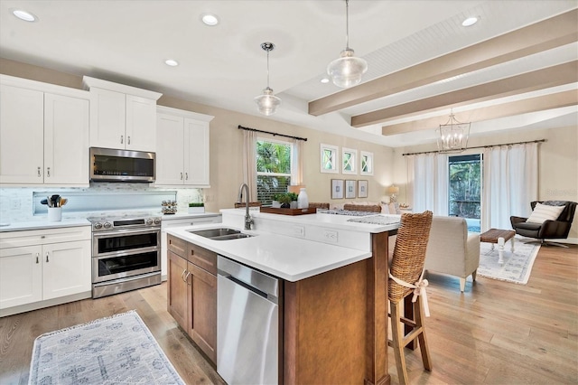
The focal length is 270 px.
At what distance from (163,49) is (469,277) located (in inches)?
200

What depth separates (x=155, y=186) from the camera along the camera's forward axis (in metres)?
3.94

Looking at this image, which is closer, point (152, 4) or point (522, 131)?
point (152, 4)

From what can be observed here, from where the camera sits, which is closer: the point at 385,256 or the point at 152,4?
the point at 385,256

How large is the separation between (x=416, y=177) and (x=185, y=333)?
842 centimetres

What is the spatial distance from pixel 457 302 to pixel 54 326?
14.2ft

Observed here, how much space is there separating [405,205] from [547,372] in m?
7.07

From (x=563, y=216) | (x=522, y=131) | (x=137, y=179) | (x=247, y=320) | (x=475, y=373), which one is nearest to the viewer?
(x=247, y=320)

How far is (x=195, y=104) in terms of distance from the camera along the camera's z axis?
4555 mm

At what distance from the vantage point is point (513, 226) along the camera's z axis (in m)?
6.37

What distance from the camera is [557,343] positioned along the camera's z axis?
2.31 m

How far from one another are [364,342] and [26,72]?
4.64 metres

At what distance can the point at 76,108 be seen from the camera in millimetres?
3230

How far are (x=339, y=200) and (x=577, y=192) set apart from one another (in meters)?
5.48

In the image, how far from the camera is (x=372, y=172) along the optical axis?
28.3 ft

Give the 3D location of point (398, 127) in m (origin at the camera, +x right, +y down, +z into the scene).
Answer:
(3.10, -1.82, 7.54)

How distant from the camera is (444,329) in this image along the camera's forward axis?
255 centimetres

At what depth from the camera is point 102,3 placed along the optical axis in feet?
7.07

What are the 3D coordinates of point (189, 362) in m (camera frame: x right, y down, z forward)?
(-0.78, 1.32, 2.07)

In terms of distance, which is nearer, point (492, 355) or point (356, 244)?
point (356, 244)

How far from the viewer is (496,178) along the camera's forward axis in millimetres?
7207

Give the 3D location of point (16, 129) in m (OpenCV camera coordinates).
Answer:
(-2.99, -0.69, 2.92)

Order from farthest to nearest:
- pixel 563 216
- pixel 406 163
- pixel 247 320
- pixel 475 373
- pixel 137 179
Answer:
pixel 406 163, pixel 563 216, pixel 137 179, pixel 475 373, pixel 247 320
